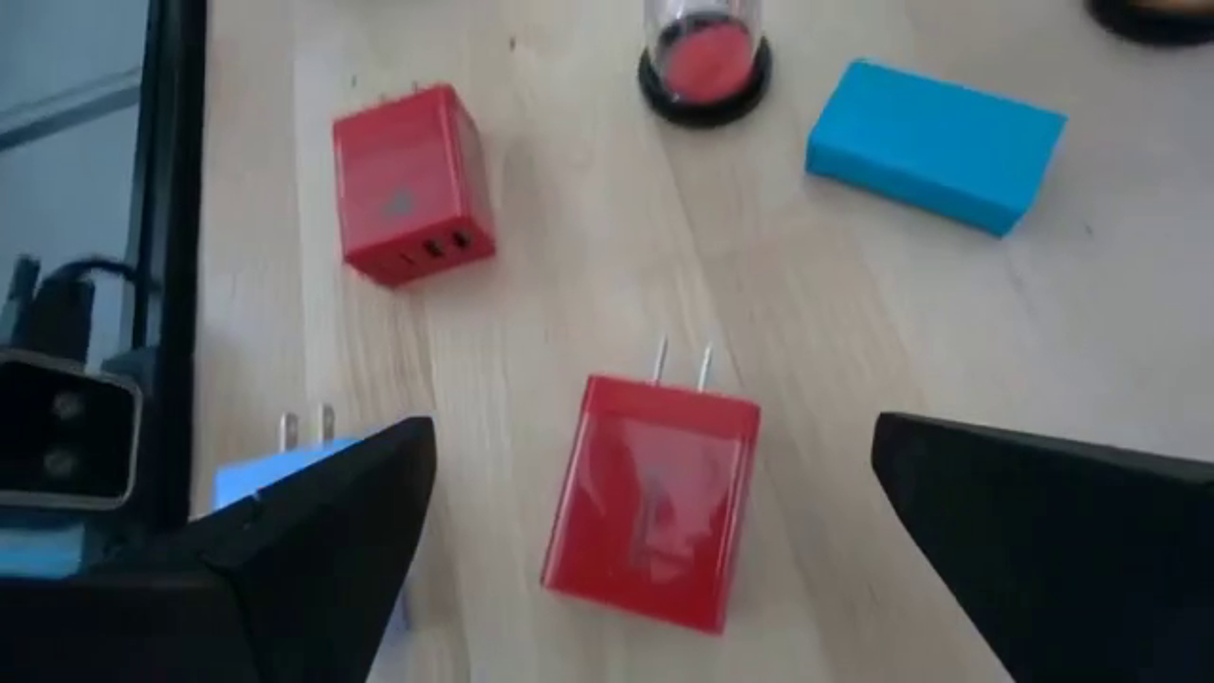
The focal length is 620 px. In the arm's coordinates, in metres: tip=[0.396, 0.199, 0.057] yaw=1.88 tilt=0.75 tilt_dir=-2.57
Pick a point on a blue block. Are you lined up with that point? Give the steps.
Blue block: at (941, 145)
Where the gripper would land if lowered straight down: (692, 478)
Error right in the picture ≈ 0.075 m
Error up in the picture ≈ 0.094 m
Picture right, in the arm's axes = (cos(yaw), sin(yaw)) = (cos(1.88), sin(1.88)) = (-0.304, 0.953)
Picture up, in the arm's axes = (-sin(yaw), cos(yaw)) = (-0.953, -0.304)
Move = error right · picture right + error up · picture up = 0.075 · (-0.304, 0.953) + 0.094 · (-0.953, -0.304) = (-0.112, 0.043) m
New position = tip + move = (0.396, 0.199) + (-0.112, 0.043) = (0.284, 0.242) m
Length of the move = √((-0.112)² + 0.043²) = 0.120 m
Lined up (within 0.02 m)? 0.120 ≥ 0.02, so no
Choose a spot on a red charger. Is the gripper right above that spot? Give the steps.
Red charger: at (642, 547)
Where the gripper would land if lowered straight down: (692, 478)
Error right in the picture ≈ -0.012 m
Error up in the picture ≈ -0.015 m
Picture right, in the arm's axes = (cos(yaw), sin(yaw)) = (cos(1.88), sin(1.88)) = (-0.304, 0.953)
Picture up, in the arm's axes = (-sin(yaw), cos(yaw)) = (-0.953, -0.304)
Move = error right · picture right + error up · picture up = -0.012 · (-0.304, 0.953) + (-0.015) · (-0.953, -0.304) = (0.018, -0.007) m
New position = tip + move = (0.396, 0.199) + (0.018, -0.007) = (0.414, 0.192) m
Length of the move = √(0.018² + (-0.007)²) = 0.019 m
Lined up (within 0.02 m)? 0.019 < 0.02, so yes
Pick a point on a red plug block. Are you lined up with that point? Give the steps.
Red plug block: at (406, 143)
Where the gripper would land if lowered straight down: (692, 478)
Error right in the picture ≈ -0.087 m
Error up in the picture ≈ 0.112 m
Picture right, in the arm's axes = (cos(yaw), sin(yaw)) = (cos(1.88), sin(1.88)) = (-0.304, 0.953)
Picture up, in the arm's axes = (-sin(yaw), cos(yaw)) = (-0.953, -0.304)
Move = error right · picture right + error up · picture up = -0.087 · (-0.304, 0.953) + 0.112 · (-0.953, -0.304) = (-0.080, -0.117) m
New position = tip + move = (0.396, 0.199) + (-0.080, -0.117) = (0.316, 0.082) m
Length of the move = √((-0.080)² + (-0.117)²) = 0.142 m
Lined up (within 0.02 m)? 0.142 ≥ 0.02, so no
